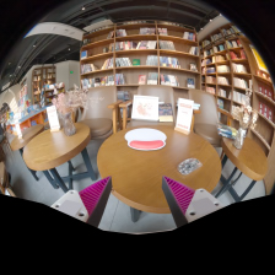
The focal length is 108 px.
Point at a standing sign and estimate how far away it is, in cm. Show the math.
Pixel: (145, 108)
Edge pixels: (133, 107), (157, 107)
Size in pixels = 157 - 133 = 24 px
Actual size ≈ 28.4 cm
Depth = focal length × actual size / size in pixels = 108 × 28.4 / 24 = 127.8 cm
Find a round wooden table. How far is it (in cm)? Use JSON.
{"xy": [123, 166], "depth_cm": 40.4}
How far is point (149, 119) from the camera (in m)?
1.184
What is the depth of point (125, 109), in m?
1.073
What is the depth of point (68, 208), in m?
0.062
